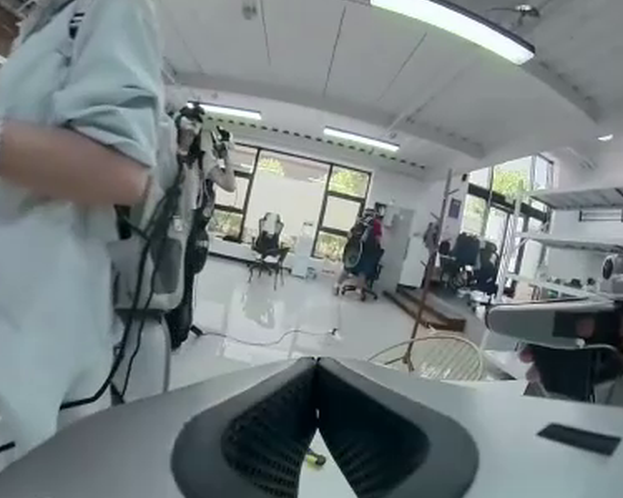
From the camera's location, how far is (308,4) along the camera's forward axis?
1.598 m

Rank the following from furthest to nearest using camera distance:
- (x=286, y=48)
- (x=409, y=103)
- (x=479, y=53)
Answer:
(x=409, y=103), (x=286, y=48), (x=479, y=53)

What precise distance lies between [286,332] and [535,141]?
4.101 m

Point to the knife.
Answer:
(311, 460)

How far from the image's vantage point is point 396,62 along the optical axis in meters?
2.143

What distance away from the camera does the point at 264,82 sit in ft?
10.233

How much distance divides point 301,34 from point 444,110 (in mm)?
2037

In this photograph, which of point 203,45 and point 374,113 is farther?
point 374,113

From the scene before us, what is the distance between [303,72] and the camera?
2.722 meters

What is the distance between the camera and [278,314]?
2.933 m

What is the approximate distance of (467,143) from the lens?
11.236ft

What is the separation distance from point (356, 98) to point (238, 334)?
3.285 m

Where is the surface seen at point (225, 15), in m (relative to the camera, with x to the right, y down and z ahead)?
(-0.874, -2.297, 1.849)

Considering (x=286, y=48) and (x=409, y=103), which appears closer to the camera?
(x=286, y=48)

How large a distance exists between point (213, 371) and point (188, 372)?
0.173 m

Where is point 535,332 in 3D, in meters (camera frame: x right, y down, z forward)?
(0.174, 0.068, 0.152)

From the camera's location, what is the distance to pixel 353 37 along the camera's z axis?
1937mm

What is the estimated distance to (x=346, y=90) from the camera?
2.952m
